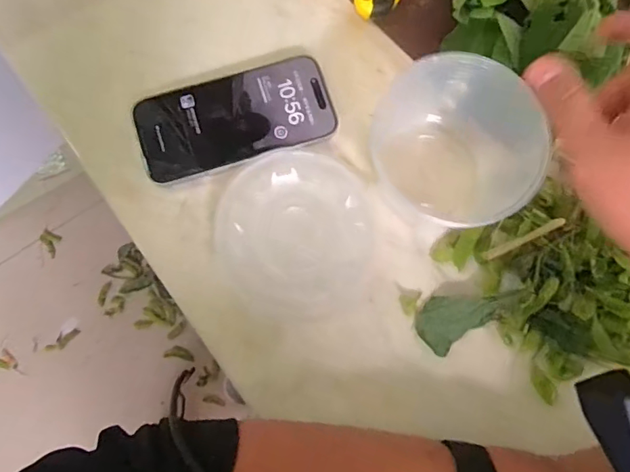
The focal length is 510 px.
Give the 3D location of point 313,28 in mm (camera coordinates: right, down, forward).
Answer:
(-1, -166, 407)

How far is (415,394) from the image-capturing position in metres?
0.371

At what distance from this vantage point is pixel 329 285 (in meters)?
0.363

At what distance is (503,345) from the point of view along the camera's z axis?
0.373m

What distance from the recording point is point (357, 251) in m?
0.371

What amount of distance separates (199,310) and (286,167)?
0.123 metres

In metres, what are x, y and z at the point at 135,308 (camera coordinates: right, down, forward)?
(-0.410, 0.166, 1.148)

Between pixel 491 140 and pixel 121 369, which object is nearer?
pixel 491 140

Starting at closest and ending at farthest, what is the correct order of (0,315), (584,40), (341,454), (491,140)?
(341,454) → (584,40) → (491,140) → (0,315)

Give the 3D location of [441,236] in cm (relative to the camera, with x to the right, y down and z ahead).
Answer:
(9.4, 0.0, 38.4)

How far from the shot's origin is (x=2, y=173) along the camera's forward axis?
1.234 meters

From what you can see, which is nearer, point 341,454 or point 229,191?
point 341,454

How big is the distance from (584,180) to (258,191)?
0.205m

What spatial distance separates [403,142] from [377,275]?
0.101 meters

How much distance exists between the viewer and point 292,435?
0.302m

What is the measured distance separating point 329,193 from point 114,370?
0.941 meters

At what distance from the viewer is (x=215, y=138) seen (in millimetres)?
376

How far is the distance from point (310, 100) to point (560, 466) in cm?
29.8

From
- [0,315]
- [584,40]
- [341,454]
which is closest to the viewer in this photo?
[341,454]

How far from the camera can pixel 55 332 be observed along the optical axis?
111.2cm

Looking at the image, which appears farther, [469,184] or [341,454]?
[469,184]

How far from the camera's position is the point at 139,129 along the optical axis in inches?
14.66

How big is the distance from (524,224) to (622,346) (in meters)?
0.112
